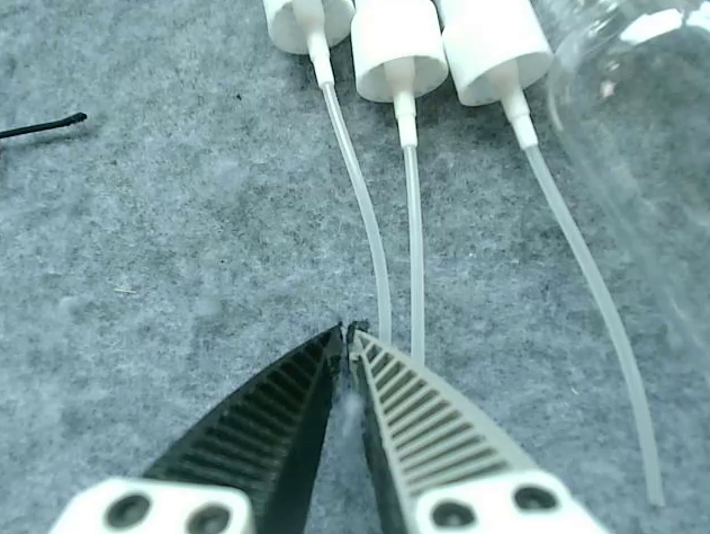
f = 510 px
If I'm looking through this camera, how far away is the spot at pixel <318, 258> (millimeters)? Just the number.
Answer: 140
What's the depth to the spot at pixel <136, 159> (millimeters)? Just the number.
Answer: 152
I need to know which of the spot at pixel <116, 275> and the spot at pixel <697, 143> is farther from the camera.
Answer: spot at pixel <116, 275>
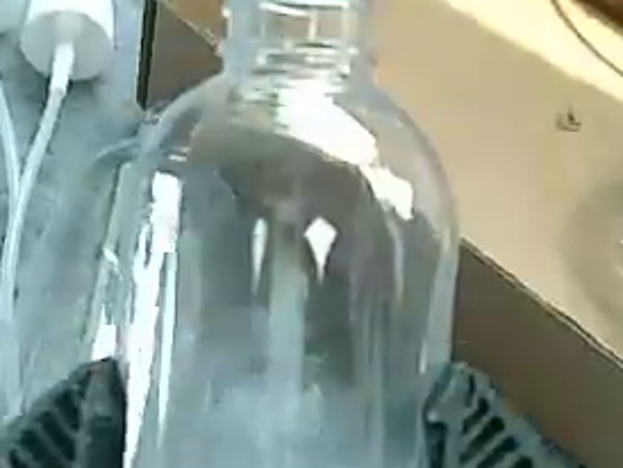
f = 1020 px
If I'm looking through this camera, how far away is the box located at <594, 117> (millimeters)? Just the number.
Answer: 298
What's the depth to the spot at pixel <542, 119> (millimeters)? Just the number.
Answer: 293
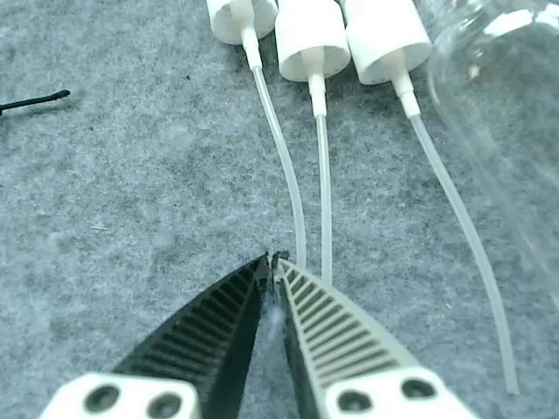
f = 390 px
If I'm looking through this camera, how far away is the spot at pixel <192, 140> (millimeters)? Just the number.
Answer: 145
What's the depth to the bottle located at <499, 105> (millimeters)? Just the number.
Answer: 127
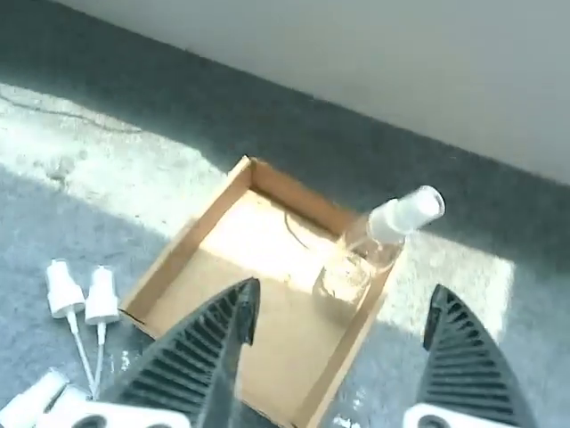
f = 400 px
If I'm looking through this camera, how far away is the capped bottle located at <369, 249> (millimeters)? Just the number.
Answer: 253
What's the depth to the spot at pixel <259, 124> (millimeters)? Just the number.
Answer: 392
